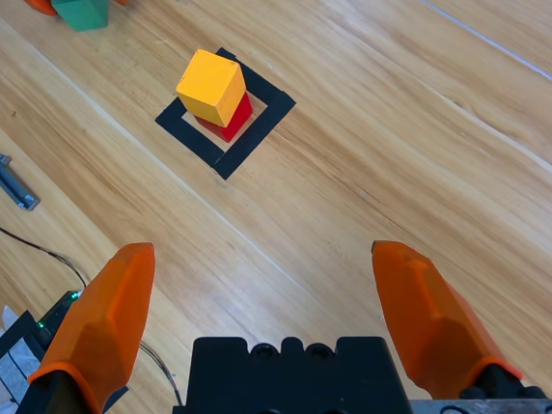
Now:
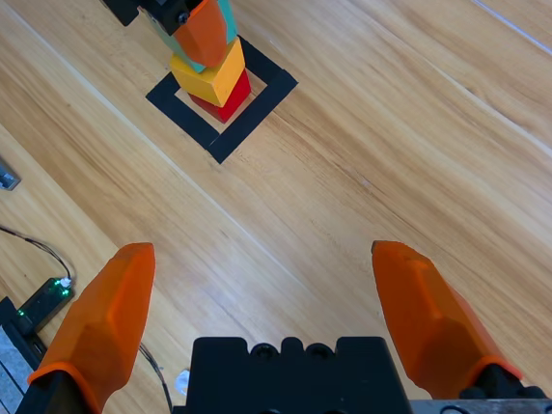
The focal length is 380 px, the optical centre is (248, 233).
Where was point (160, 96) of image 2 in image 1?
[168, 120]
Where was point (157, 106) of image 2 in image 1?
[166, 129]
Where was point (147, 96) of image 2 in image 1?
[156, 119]
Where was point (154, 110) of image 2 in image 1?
[163, 132]
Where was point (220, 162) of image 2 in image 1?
[225, 178]
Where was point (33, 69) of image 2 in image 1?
[51, 99]
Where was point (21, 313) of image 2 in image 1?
[41, 325]
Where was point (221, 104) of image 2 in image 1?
[225, 125]
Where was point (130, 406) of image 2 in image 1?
[145, 413]
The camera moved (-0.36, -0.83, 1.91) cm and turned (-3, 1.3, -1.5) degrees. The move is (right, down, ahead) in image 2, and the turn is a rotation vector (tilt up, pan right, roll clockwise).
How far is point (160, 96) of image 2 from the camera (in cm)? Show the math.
In image 1: (168, 120)
Lens distortion: small
Corrected for the turn = (168, 120) rotated by (3, -1.3, 1.5) degrees = (161, 95)
Parallax in x = 161 − 160 = 1 px, too small to triangulate
Depth by eye ≈ 35.7 cm
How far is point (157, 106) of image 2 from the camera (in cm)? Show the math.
In image 1: (166, 129)
Lens distortion: small
Corrected for the turn = (166, 129) rotated by (3, -1.3, 1.5) degrees = (159, 104)
Parallax in x = 159 − 157 = 2 px, too small to triangulate
Depth by eye ≈ 35.6 cm
